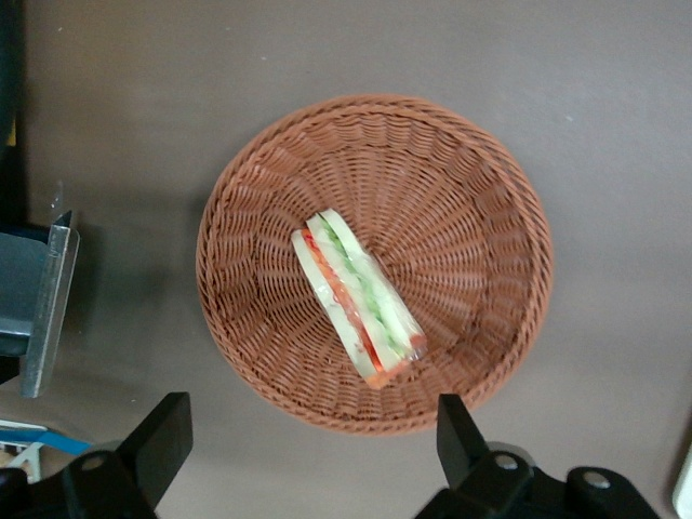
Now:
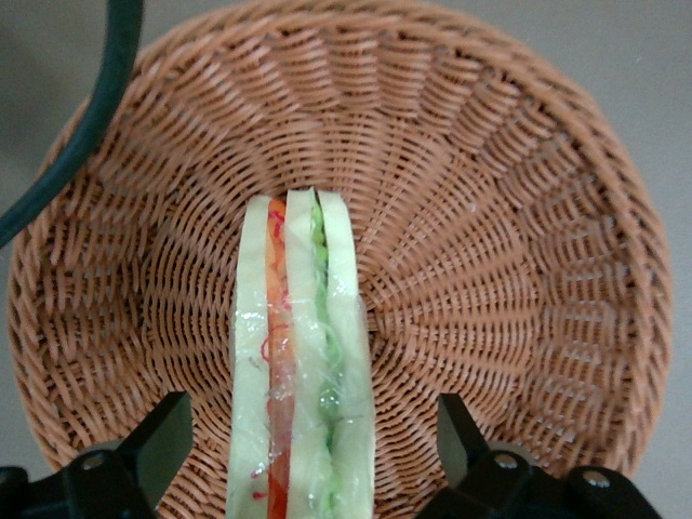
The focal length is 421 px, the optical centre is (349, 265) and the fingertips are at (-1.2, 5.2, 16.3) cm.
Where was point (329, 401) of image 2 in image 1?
[371, 303]
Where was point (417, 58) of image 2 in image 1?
[380, 120]
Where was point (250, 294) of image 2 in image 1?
[317, 279]
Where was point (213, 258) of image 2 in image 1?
[288, 247]
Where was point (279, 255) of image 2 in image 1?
[319, 255]
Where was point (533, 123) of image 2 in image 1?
[448, 140]
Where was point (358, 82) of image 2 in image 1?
[354, 135]
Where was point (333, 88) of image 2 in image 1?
[341, 139]
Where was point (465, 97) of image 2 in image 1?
[409, 132]
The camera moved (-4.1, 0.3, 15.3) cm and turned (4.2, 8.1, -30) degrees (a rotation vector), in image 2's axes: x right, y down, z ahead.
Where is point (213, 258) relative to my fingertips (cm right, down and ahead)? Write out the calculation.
In image 1: (288, 247)
Lens distortion: too large to triangulate
Depth ≈ 22.3 cm
Right of the camera = (x − centre x) × depth ÷ focal length = (213 − 349) × 22.3 ÷ 421 = -7.2 cm
Down from the camera = (y − centre y) × depth ÷ focal length = (258 − 265) × 22.3 ÷ 421 = -0.4 cm
From the fingertips = (right, down, depth) − fingertips = (-7.2, -0.4, 22.3) − (-1.2, 5.2, 16.3) = (-6.0, -5.6, 6.0) cm
Would the fingertips close on that exact spot? no
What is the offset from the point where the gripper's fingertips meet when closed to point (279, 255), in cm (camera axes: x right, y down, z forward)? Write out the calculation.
In image 1: (319, 255)
Lens distortion: small, but the shift is too small to rely on once the turn is undone
Depth ≈ 17.3 cm
Right of the camera = (x − centre x) × depth ÷ focal length = (279 − 349) × 17.3 ÷ 421 = -2.9 cm
Down from the camera = (y − centre y) × depth ÷ focal length = (255 − 265) × 17.3 ÷ 421 = -0.4 cm
From the fingertips = (right, down, depth) − fingertips = (-2.9, -0.4, 17.3) − (-1.2, 5.2, 16.3) = (-1.7, -5.6, 1.0) cm
Would the fingertips close on that exact spot? no
